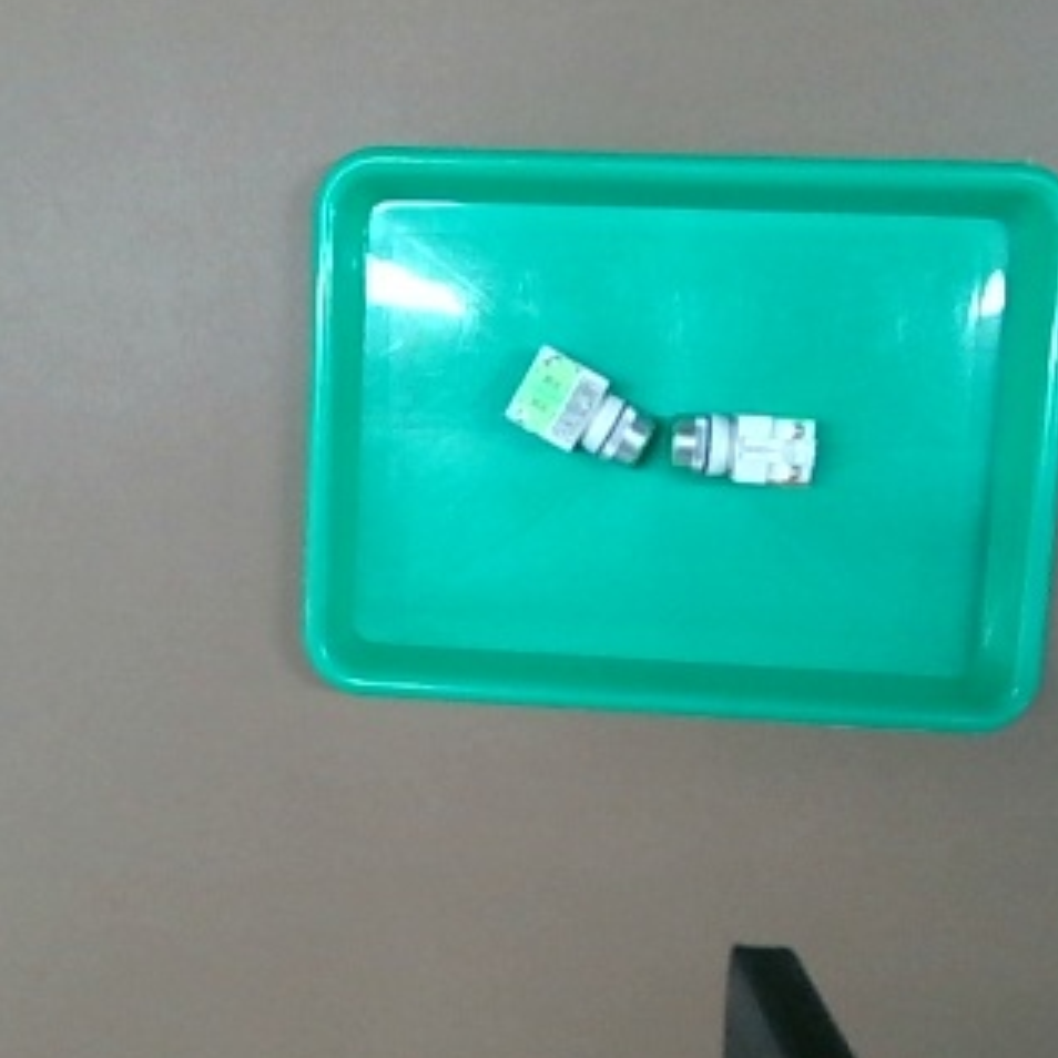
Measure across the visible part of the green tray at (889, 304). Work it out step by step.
Physical size ≈ 25.1 cm
Opposite edges: (679, 710), (701, 159)
Size in the image = √((701 - 679)² + (710 - 159)²) = 551 px
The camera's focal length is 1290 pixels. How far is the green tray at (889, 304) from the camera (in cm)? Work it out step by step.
Distance = focal length × physical size / size in the image = 1290 × 25.1 / 551 = 58.8 cm
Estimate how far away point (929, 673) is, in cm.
60.5
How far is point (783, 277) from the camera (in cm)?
59.0
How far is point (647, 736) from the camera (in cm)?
62.5
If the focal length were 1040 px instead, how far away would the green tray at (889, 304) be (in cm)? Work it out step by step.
Distance = focal length × physical size / size in the image = 1040 × 25.1 / 551 = 47.4 cm
